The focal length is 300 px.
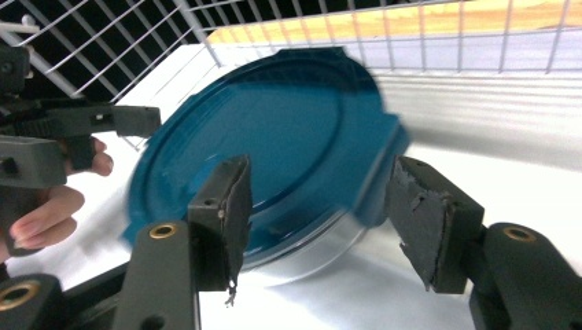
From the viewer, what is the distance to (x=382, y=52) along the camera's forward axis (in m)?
0.29

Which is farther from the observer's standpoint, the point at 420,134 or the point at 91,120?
the point at 91,120

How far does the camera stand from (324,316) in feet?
0.53

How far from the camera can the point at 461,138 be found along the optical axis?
184 mm

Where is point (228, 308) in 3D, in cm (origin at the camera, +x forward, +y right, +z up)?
(18.7, -3.9, -9.0)

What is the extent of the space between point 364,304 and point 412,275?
0.03 m

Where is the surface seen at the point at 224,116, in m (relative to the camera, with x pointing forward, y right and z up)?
(0.196, -0.043, 0.032)

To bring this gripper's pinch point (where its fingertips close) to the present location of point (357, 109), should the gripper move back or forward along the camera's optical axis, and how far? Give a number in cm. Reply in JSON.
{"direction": "forward", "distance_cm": 3.8}

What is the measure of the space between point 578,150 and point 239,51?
395mm

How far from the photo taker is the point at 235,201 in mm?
79

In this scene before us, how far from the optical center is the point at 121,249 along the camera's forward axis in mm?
261

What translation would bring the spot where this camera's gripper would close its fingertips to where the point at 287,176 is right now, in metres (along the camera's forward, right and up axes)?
(0.018, -0.010, 0.001)

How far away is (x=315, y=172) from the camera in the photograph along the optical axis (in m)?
0.13

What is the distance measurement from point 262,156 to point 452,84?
0.15 m

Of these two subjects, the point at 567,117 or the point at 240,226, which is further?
the point at 567,117

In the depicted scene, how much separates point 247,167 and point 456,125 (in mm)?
157

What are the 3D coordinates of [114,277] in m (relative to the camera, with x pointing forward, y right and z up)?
(0.062, -0.037, -0.024)

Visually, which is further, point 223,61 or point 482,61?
point 223,61

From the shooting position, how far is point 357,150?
12.8 centimetres

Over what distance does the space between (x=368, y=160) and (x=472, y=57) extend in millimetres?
190

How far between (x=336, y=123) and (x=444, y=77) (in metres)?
0.12

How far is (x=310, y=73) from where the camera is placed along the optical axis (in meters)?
0.19

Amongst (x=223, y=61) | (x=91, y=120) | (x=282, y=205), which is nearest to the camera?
(x=282, y=205)

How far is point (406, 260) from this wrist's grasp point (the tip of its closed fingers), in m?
0.08

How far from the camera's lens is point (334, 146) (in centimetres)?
14.2

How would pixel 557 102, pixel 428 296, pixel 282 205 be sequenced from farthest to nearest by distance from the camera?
pixel 557 102 > pixel 428 296 > pixel 282 205

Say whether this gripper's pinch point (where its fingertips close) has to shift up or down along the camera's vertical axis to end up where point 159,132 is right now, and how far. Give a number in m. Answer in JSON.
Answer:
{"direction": "up", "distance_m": 0.028}
